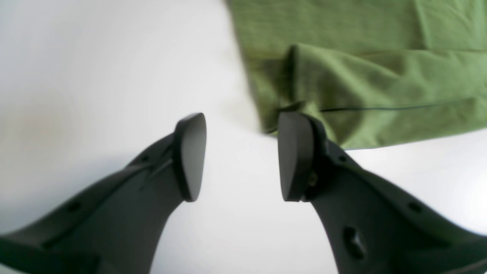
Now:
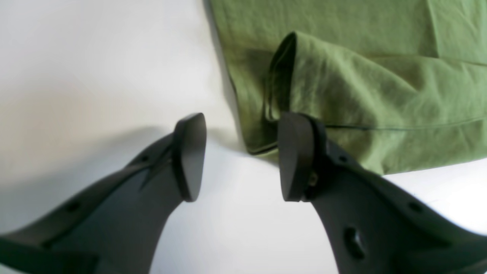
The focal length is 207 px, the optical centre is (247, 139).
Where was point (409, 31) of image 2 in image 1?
[399, 30]
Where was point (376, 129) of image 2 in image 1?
[366, 109]
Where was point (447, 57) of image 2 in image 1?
[437, 48]
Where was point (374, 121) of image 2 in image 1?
[362, 102]
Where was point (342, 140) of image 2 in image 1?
[337, 119]
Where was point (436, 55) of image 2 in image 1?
[425, 47]
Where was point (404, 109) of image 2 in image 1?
[389, 92]
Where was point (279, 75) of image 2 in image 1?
[288, 75]
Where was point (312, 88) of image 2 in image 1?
[311, 82]
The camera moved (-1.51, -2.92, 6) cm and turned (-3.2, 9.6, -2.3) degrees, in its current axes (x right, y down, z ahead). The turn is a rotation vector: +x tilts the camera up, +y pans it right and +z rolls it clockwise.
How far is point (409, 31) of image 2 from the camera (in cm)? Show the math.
Match in image 1: (399, 30)
Lens distortion: small
Without the rotation = (399, 30) rotated by (3.2, -9.6, 2.3) degrees = (358, 32)
Disparity in x = 358 − 409 = -51 px
Pixels from centre = 358 − 247 = 111 px
Depth = (focal length × move right − pixels from centre × move ahead) ÷ disparity = (207 × (-1.51) − 111 × 6) ÷ (-51) = (-312.57 − 666) ÷ (-51) = -978.57 ÷ (-51) = 19.2 cm
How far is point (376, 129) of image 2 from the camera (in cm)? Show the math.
Match in image 1: (366, 109)
Lens distortion: small
Without the rotation = (366, 109) rotated by (3.2, -9.6, 2.3) degrees = (326, 104)
Disparity in x = 326 − 376 = -50 px
Pixels from centre = 326 − 247 = 79 px
Depth = (focal length × move right − pixels from centre × move ahead) ÷ disparity = (207 × (-1.51) − 79 × 6) ÷ (-50) = (-312.57 − 474) ÷ (-50) = -786.57 ÷ (-50) = 15.7 cm
